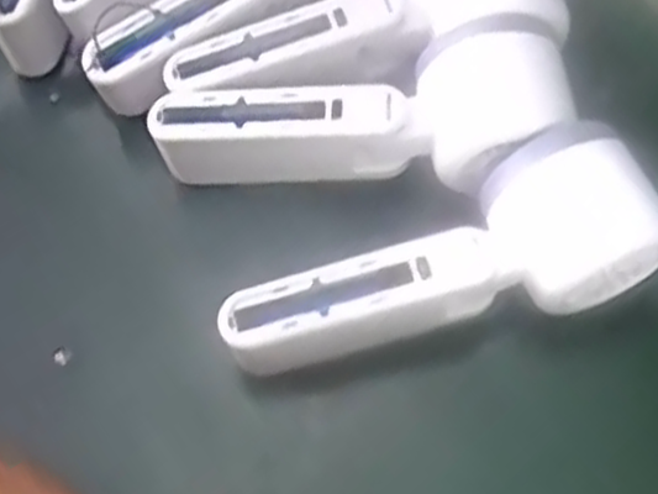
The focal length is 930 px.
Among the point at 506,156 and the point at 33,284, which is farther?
the point at 33,284

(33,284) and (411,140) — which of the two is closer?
(411,140)

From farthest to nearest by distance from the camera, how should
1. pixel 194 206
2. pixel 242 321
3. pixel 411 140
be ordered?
pixel 194 206, pixel 411 140, pixel 242 321

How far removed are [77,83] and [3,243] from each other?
8.6cm

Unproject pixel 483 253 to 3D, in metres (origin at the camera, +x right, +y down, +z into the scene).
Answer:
(0.055, 0.002, 0.335)

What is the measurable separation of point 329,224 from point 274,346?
109 millimetres

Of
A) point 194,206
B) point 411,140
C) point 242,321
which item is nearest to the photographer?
point 242,321

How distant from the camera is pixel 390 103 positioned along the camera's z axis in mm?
361

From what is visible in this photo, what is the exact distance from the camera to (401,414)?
0.356 metres

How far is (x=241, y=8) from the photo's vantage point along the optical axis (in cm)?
38.5

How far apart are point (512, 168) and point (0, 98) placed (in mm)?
227

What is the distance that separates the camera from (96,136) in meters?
0.417

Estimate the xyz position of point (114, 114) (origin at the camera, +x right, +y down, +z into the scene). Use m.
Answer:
(-0.094, -0.058, 0.406)

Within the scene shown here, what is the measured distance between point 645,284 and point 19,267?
282 millimetres

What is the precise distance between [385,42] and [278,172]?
0.070m

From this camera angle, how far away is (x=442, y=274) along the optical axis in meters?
0.335

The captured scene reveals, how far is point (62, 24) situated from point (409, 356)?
203 mm

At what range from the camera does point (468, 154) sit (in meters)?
0.358

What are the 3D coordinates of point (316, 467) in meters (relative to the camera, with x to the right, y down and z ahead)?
(-0.005, 0.083, 0.352)

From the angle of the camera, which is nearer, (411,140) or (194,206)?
(411,140)

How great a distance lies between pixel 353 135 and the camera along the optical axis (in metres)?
0.359

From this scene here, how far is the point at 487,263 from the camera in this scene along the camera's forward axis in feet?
1.102

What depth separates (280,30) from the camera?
0.380 m
